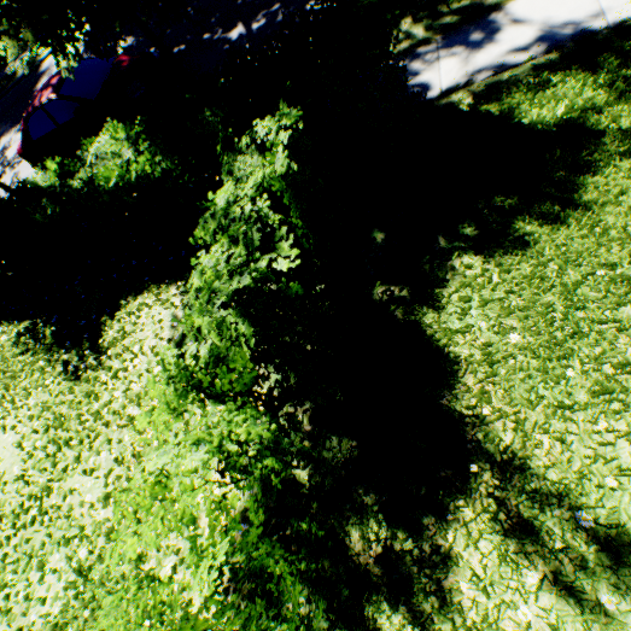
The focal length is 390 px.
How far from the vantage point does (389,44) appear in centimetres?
447

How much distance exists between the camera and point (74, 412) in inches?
242

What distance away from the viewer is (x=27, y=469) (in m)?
5.93

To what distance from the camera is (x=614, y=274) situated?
10.6ft

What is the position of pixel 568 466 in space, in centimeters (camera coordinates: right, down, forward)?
(182, 109, 281)

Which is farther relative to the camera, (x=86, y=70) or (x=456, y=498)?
(x=86, y=70)

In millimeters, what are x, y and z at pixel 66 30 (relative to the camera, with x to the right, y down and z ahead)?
(-3382, -3871, 5198)

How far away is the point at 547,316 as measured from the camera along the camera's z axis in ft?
10.9

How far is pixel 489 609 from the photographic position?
268cm

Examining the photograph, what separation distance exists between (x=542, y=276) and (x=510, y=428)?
1395 millimetres

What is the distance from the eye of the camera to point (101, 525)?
15.7 feet

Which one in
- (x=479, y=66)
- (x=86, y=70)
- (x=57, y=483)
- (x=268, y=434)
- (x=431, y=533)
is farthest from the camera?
(x=86, y=70)

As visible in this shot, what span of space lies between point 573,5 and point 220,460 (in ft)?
20.6

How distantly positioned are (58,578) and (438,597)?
15.1 feet

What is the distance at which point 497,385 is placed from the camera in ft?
10.8

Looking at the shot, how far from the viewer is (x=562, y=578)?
2.57m

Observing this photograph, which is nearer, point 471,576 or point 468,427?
point 471,576

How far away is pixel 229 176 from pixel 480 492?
3.91 m

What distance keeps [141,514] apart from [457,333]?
4142mm

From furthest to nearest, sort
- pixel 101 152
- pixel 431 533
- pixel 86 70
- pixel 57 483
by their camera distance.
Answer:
pixel 86 70, pixel 101 152, pixel 57 483, pixel 431 533

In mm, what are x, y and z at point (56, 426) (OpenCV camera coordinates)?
(-4162, 1781, 6116)

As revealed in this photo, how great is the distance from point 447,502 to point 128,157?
5.92m

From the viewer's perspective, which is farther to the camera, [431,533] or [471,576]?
[431,533]
